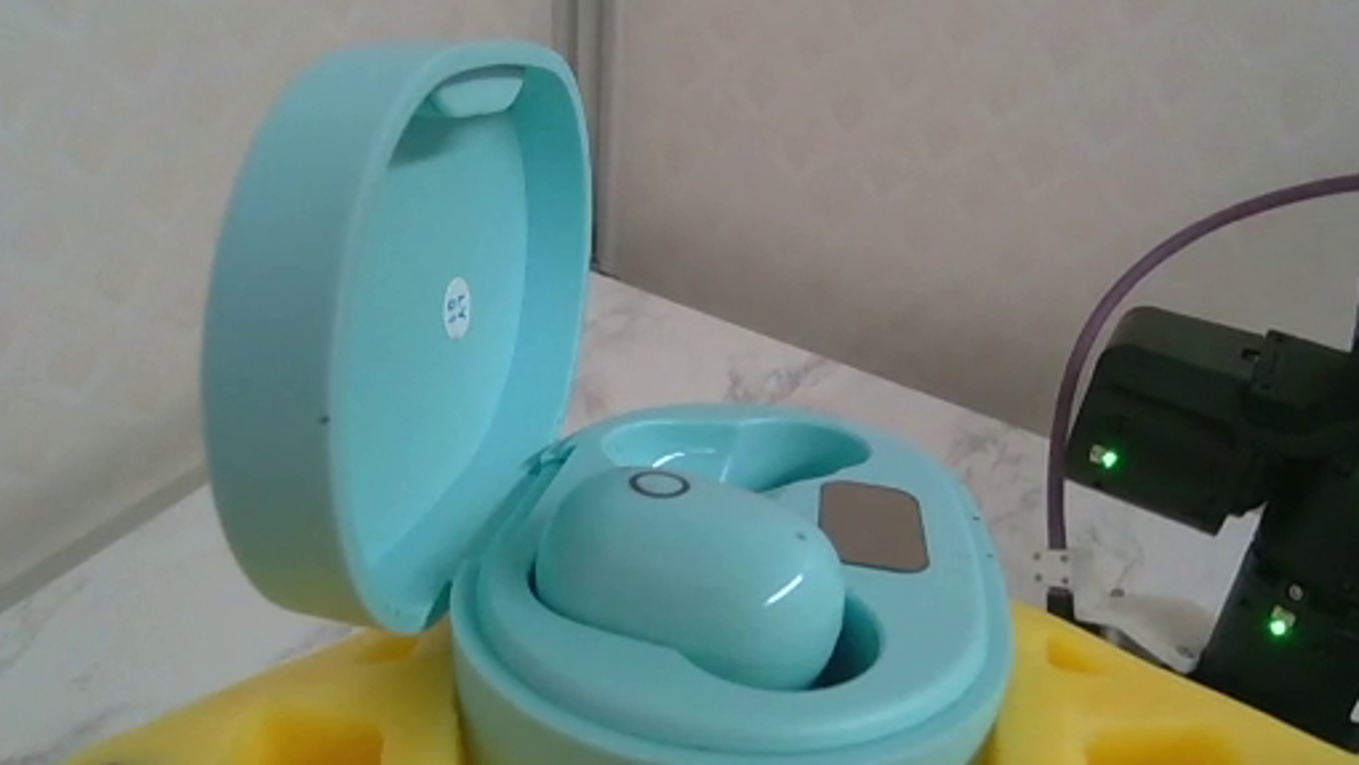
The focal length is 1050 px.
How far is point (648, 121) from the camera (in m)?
0.810
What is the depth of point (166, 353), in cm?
56.4
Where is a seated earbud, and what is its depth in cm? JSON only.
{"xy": [707, 569], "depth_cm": 7.4}
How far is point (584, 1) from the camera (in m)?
0.764
